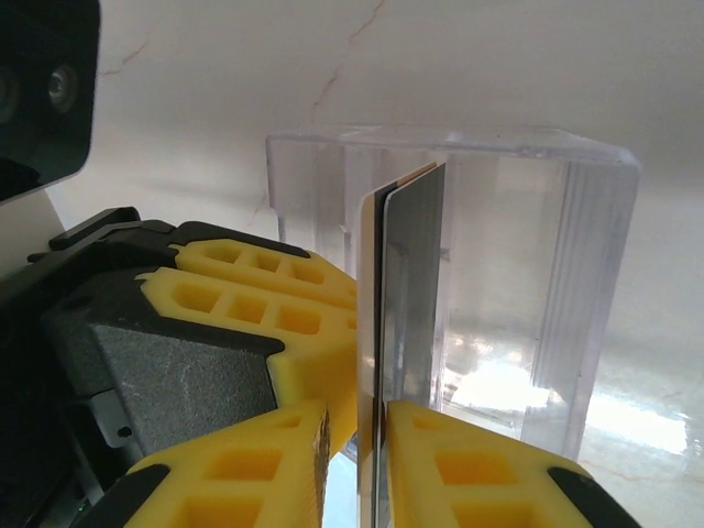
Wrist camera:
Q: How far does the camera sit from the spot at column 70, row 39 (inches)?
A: about 3.8in
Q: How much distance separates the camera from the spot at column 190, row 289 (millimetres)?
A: about 101mm
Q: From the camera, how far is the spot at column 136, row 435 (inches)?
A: about 3.7in
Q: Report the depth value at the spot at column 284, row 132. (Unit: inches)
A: about 7.4in
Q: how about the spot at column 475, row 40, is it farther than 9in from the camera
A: no
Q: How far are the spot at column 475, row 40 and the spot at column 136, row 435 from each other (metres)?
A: about 0.144m
